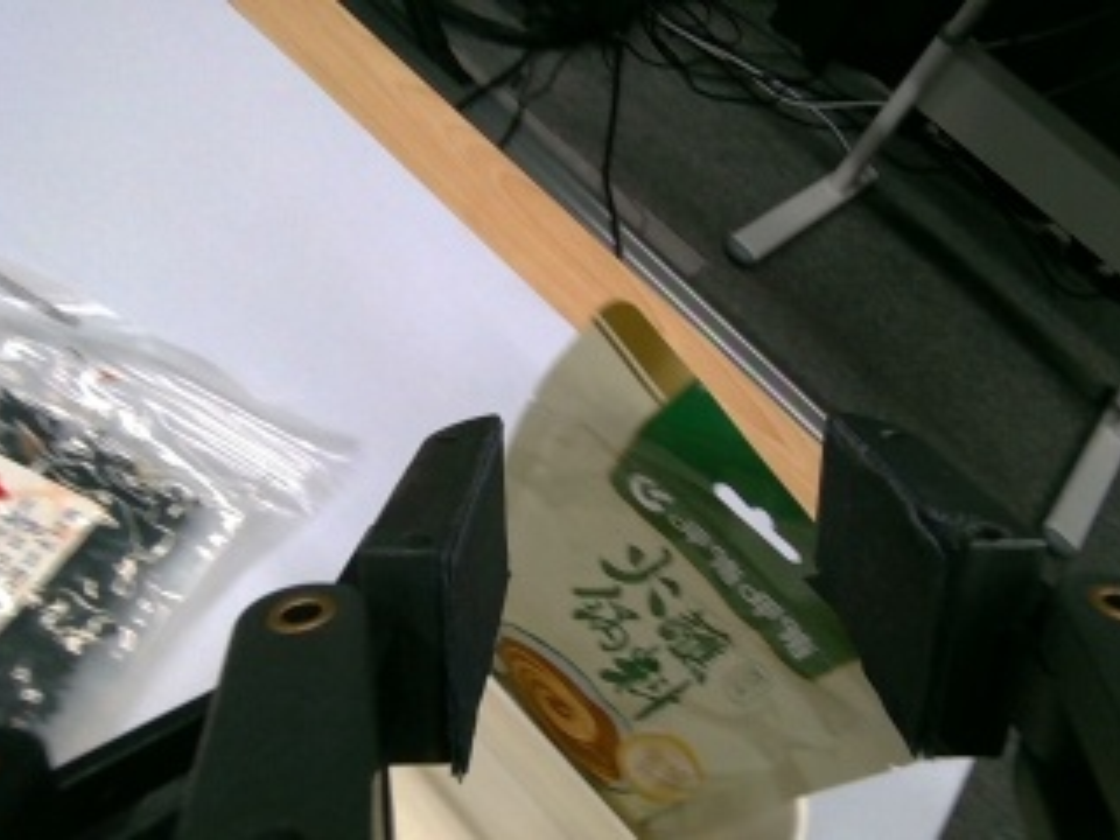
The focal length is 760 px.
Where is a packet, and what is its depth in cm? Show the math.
Location: (677, 666)
Edges: (517, 430), (809, 793)
Span in the image = √((809 − 517)² + (793 − 430)²) = 466 px
Physical span ≈ 12.6 cm
Depth = focal length × physical span / span in the image = 760 × 12.6 / 466 = 20.5 cm
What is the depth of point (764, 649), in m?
0.197
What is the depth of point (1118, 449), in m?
1.490
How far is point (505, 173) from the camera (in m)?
0.465
